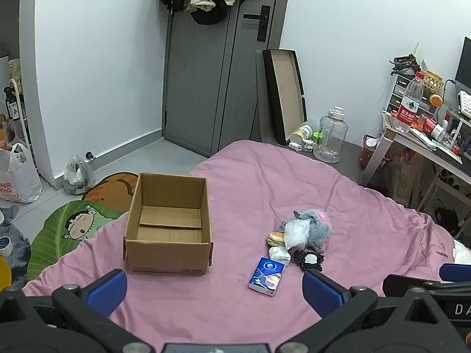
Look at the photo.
Could you tell me the width of the blue tissue pack near [265, 279]?
a. 5.2 cm
b. 2.8 cm
Answer: a. 5.2 cm
Distance from camera: which is greater, the blue tissue pack near [265, 279] or the cardboard box near [169, 232]?
a. the blue tissue pack
b. the cardboard box
Answer: b. the cardboard box
Measure the cardboard box near [169, 232] to the blue tissue pack near [265, 279], straight line.
a. 23.1 cm
b. 11.9 cm
Answer: a. 23.1 cm
